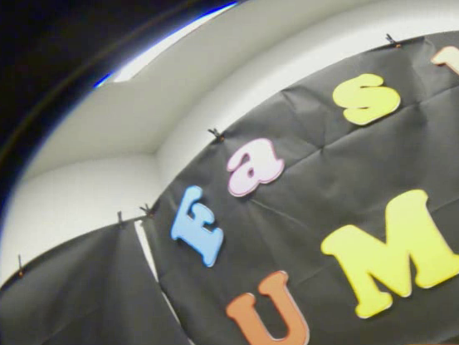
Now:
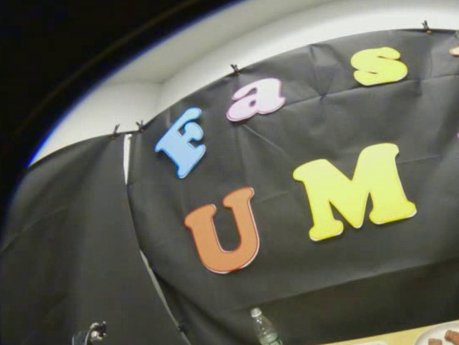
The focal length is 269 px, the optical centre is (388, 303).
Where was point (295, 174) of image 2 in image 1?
[324, 248]
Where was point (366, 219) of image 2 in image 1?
[413, 285]
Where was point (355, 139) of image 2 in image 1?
[375, 192]
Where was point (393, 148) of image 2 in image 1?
[421, 194]
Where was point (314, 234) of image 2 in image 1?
[362, 312]
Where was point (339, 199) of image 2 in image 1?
[379, 269]
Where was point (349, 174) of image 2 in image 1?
[381, 237]
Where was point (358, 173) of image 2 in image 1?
[390, 233]
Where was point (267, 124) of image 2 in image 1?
[275, 194]
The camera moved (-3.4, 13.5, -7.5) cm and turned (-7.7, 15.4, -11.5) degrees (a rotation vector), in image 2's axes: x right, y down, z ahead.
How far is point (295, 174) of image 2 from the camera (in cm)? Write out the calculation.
Same point in image 1: (324, 248)
Lens distortion: too large to triangulate
Estimated depth ≈ 76.5 cm
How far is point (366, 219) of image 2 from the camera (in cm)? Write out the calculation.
Same point in image 1: (413, 285)
Lens distortion: too large to triangulate
Estimated depth ≈ 82.5 cm
